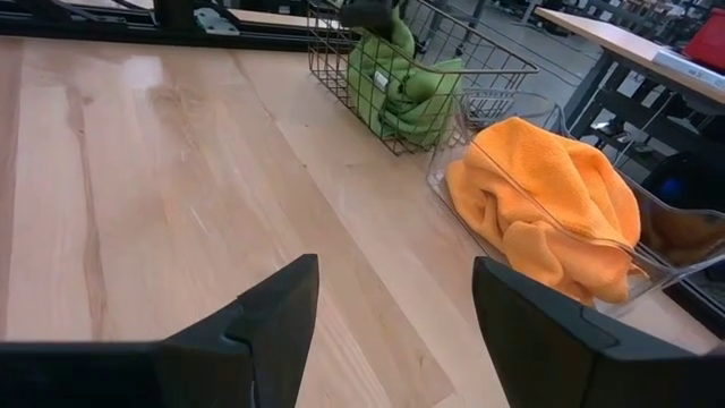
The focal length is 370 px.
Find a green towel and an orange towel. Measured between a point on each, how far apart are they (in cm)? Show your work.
Green towel: at (401, 95), depth ~ 45.3 cm
Orange towel: at (560, 169), depth ~ 32.9 cm
Gap in the image plane ~ 16.6 cm
Depth gap = 45.3 - 32.9 = 12.4 cm
Total distance = sqrt(gap in the image plane**2 + depth gap**2) = sqrt(16.6**2 + 12.4**2) = 20.7 cm
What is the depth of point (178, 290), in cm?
25.3
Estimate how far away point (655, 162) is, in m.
2.445
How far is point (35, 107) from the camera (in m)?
0.352
